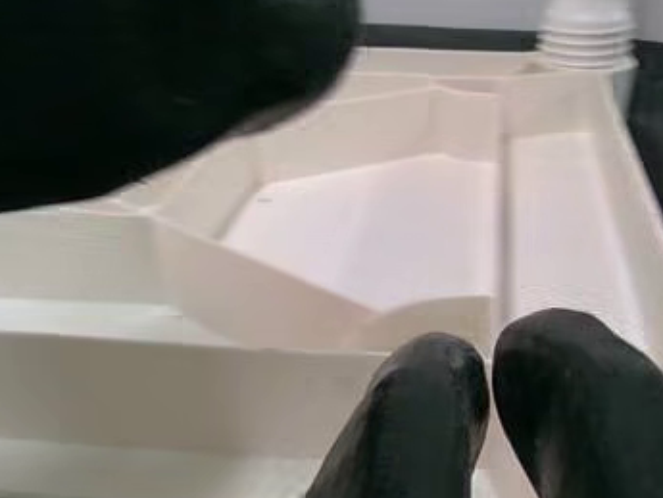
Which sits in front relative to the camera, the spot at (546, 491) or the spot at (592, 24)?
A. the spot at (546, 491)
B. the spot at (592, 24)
A. the spot at (546, 491)
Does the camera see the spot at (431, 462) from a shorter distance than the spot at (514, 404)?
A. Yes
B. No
A. Yes
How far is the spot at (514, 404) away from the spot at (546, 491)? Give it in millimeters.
13 mm.
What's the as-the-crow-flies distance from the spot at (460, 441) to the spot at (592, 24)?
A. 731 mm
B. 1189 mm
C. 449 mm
C. 449 mm
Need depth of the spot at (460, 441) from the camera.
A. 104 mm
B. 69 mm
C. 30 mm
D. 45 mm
B. 69 mm
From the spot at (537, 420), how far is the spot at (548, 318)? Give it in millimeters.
14 mm.
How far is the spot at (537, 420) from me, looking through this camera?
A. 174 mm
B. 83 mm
B. 83 mm
